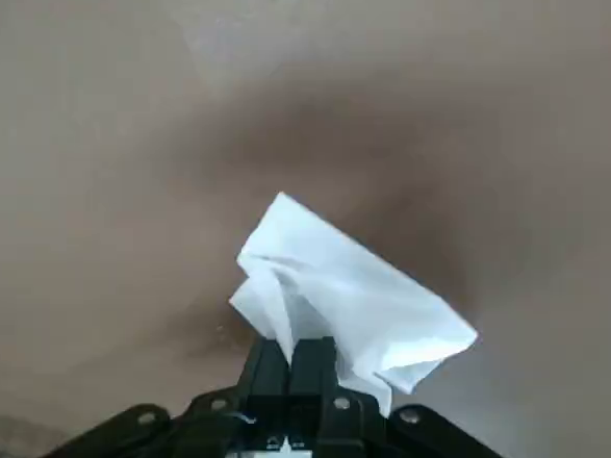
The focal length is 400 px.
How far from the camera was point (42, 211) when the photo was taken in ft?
0.55

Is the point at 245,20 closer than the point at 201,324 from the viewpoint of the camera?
Yes

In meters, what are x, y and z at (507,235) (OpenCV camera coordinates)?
(0.083, 0.003, 0.163)

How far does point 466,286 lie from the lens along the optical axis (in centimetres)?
17.3

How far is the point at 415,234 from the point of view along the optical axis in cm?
16.5

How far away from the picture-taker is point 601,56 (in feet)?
0.45

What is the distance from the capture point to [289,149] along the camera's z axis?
0.15 meters

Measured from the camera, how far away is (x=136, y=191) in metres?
0.16

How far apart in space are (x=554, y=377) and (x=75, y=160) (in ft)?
0.77

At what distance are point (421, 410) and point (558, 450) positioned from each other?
0.563 ft

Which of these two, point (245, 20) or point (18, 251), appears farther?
point (18, 251)

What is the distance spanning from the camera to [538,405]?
0.20 m

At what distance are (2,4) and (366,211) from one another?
0.15 m

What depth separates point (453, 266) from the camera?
0.556 feet

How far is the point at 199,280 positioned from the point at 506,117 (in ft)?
0.46

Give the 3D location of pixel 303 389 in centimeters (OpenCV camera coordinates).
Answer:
(-0.1, 4.4, 11.1)

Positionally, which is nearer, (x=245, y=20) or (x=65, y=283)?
(x=245, y=20)

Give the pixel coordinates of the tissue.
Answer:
[348,296]
